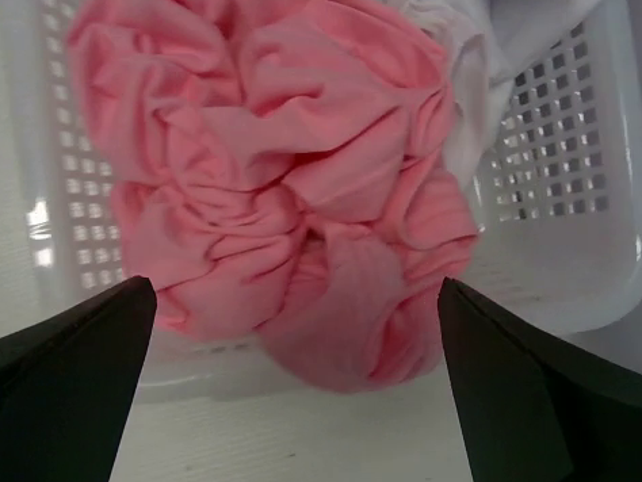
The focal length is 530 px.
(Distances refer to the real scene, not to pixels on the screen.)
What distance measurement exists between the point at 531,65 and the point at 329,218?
0.148 m

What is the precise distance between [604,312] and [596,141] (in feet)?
0.267

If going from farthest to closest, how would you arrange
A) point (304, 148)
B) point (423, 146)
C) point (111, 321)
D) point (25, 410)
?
point (423, 146) > point (304, 148) > point (111, 321) > point (25, 410)

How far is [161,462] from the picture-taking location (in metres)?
0.319

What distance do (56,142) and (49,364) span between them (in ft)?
0.519

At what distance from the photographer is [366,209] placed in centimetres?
22.6

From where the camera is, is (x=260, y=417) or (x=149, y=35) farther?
(x=260, y=417)

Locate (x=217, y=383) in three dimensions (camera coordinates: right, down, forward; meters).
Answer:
(-0.042, 0.059, 0.218)

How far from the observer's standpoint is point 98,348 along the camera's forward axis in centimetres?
11.2

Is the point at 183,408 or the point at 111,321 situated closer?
the point at 111,321

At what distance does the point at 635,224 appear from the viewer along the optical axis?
237 mm

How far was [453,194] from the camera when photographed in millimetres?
250

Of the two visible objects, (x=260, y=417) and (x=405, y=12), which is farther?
(x=260, y=417)

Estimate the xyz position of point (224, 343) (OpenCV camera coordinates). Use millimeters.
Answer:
(-42, 44, 228)

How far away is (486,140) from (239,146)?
0.151m

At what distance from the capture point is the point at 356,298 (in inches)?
8.35

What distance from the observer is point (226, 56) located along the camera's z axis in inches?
8.72

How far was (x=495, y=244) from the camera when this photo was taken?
310mm

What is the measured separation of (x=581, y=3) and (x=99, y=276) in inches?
9.94

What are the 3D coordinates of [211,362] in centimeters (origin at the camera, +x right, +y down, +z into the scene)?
(-4.6, 5.1, 22.2)

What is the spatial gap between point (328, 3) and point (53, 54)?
12.1 centimetres

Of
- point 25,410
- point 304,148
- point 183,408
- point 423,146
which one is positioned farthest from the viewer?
point 183,408

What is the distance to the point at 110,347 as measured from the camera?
0.119 meters
